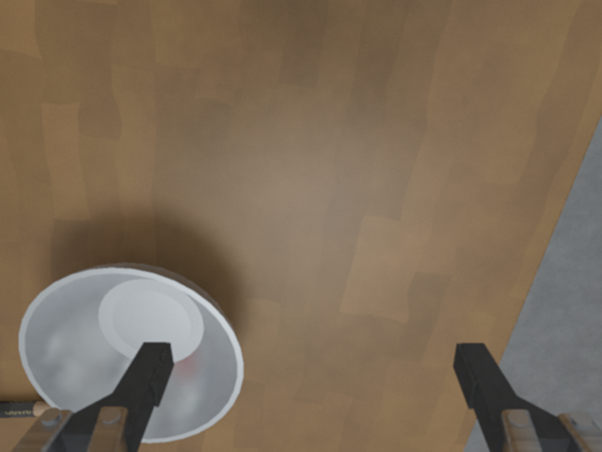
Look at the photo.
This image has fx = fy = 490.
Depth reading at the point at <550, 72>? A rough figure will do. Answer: 23 cm or so.
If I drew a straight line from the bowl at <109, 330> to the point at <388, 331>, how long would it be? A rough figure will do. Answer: I'd say 17 cm.
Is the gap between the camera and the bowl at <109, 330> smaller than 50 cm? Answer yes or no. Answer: Yes.
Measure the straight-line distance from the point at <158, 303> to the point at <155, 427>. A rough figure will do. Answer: They're about 7 cm apart.
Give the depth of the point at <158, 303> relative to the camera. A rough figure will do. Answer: 28 cm.
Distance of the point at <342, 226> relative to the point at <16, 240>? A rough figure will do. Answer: Estimated: 18 cm.
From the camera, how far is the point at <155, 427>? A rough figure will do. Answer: 29 cm.
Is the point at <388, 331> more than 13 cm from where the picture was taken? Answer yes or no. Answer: Yes.
